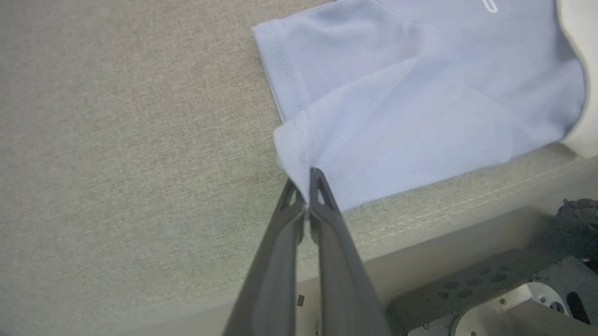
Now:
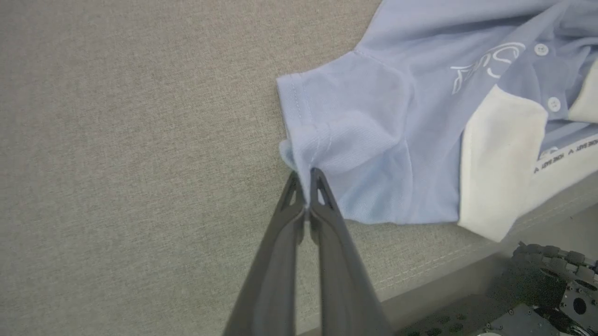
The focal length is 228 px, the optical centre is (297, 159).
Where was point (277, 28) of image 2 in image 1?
out of view
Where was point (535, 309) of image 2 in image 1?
[585, 261]
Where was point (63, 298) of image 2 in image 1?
[124, 210]
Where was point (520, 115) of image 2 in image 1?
out of view
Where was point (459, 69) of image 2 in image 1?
out of view
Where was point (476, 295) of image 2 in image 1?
[518, 249]
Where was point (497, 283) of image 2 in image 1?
[541, 239]
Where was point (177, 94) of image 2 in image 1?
out of view
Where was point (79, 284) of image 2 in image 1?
[141, 195]
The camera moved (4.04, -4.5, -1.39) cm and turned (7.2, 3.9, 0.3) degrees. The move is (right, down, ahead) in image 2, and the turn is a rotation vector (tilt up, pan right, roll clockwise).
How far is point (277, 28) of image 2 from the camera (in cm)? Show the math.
Same point in image 1: out of view, so can't triangulate
Estimated depth ≈ 18.2 cm
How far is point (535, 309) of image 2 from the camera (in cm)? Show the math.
Same point in image 1: (585, 261)
Lens distortion: too large to triangulate
Estimated depth ≈ 33.7 cm
